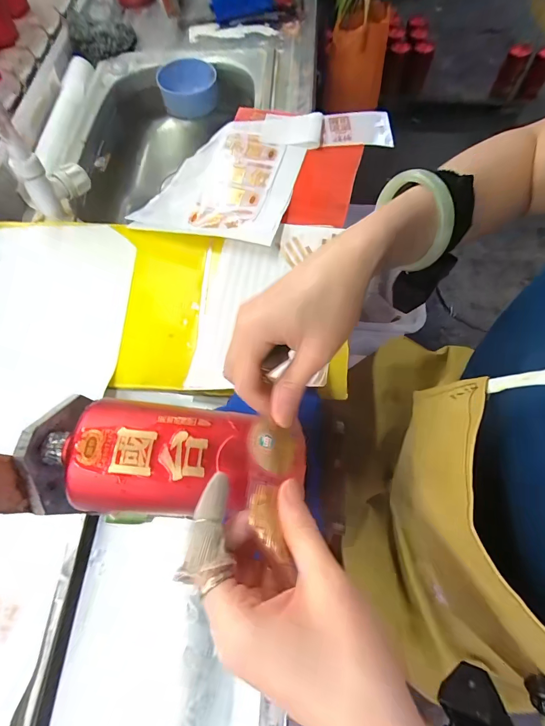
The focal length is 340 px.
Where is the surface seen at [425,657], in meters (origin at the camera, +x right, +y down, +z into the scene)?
(0.166, 0.319, 0.364)

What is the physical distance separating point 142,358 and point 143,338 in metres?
0.028

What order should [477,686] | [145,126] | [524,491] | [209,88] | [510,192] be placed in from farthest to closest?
[145,126] → [209,88] → [510,192] → [477,686] → [524,491]

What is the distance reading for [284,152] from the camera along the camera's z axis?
20.64 inches

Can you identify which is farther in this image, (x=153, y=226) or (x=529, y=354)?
(x=153, y=226)

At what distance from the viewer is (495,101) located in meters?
1.758

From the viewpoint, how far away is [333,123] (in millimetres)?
537

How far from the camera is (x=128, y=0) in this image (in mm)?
741

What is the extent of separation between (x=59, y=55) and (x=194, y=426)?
787 millimetres

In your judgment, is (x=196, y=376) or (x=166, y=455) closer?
(x=166, y=455)

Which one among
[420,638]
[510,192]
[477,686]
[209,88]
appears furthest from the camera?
[209,88]

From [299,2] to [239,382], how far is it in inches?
34.98

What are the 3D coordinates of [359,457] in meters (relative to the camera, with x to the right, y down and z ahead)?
(0.104, 0.113, 0.401)

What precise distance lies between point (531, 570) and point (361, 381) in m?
0.279

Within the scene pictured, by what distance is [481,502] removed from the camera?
8.28 inches

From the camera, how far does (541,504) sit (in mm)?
190

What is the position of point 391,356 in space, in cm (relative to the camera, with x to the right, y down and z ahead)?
(16.6, -0.8, 46.6)

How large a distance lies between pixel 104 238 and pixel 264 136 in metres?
0.312

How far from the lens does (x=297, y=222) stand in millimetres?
465

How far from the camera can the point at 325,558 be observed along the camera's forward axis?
182 mm

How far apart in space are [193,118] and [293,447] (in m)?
0.732

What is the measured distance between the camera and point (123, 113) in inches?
27.22
